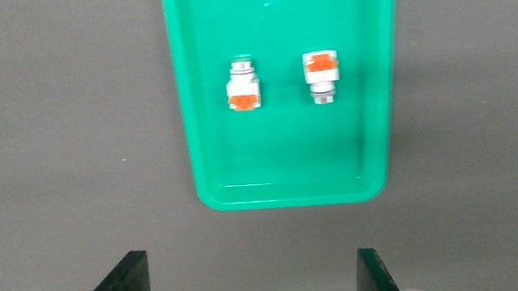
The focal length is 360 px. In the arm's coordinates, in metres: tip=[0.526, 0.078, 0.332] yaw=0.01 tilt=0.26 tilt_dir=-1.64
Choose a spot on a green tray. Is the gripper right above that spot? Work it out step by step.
Green tray: pixel (275, 5)
Spot straight below the gripper: (273, 100)
Gap right in the image ≈ 0.005 m
Gap up in the image ≈ 0.120 m
Image right, in the arm's axes = (cos(yaw), sin(yaw)) = (cos(0.01), sin(0.01)) = (1.000, 0.010)
Image up, in the arm's axes = (-sin(yaw), cos(yaw)) = (-0.010, 1.000)
Move = gap right * image right + gap up * image up = 0.005 * (1.000, 0.010) + 0.120 * (-0.010, 1.000) = (0.004, 0.120) m
New position = tip + move = (0.526, 0.078) + (0.004, 0.120) = (0.530, 0.198) m
Distance to move = sqrt(0.004^2 + 0.120^2) = 0.120 m
Lined up (within 0.02 m)? 0.120 >= 0.02, so no
